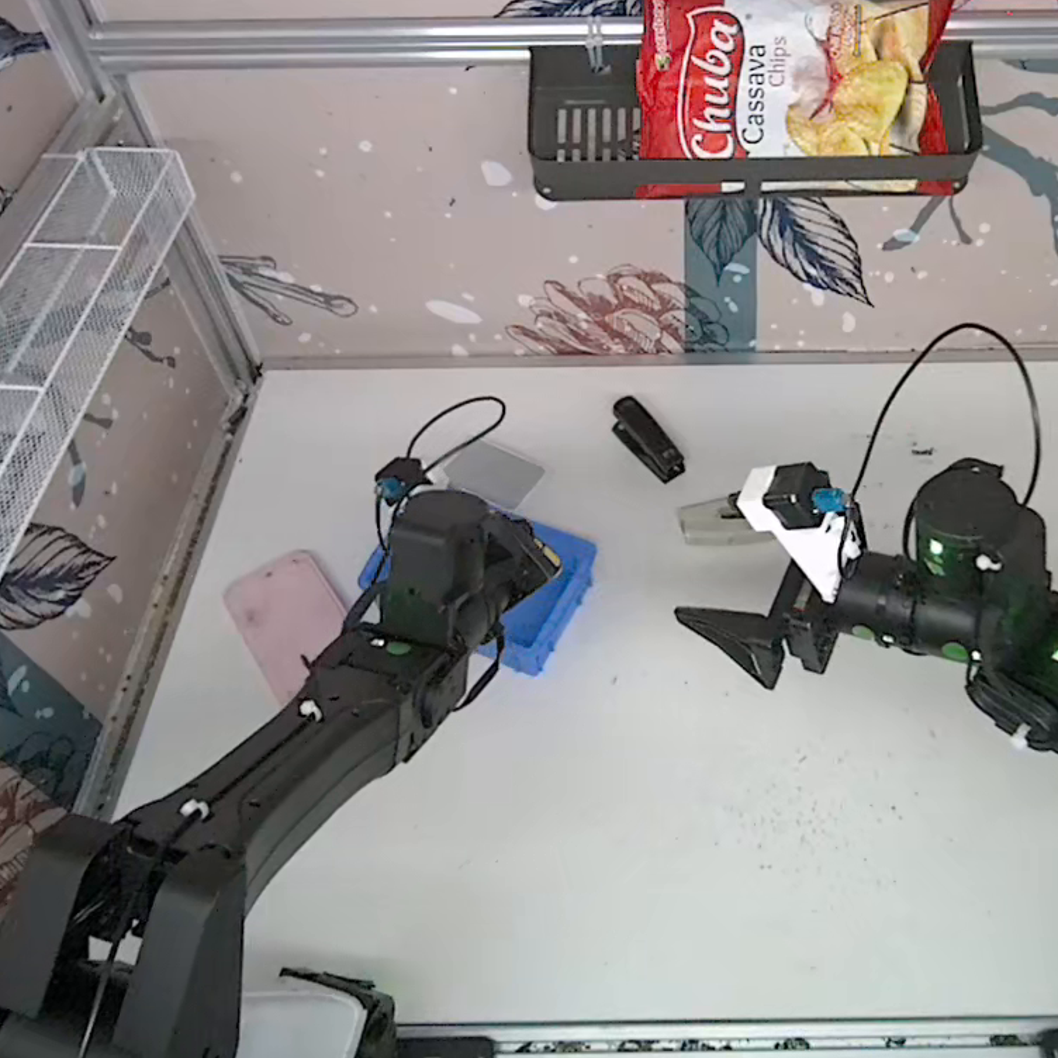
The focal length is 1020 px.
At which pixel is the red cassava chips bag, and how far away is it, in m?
(722, 72), 0.890 m
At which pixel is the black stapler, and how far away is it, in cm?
(660, 456), 110.3 cm
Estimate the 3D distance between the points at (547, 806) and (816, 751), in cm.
24.4
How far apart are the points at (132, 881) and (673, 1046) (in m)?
0.476
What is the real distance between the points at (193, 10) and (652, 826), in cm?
84.4
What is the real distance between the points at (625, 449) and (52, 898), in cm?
76.0
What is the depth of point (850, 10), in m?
0.857
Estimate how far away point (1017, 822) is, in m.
0.882
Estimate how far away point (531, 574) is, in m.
0.797
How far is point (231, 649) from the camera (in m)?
0.988
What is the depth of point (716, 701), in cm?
95.3
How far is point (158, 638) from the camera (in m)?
1.057
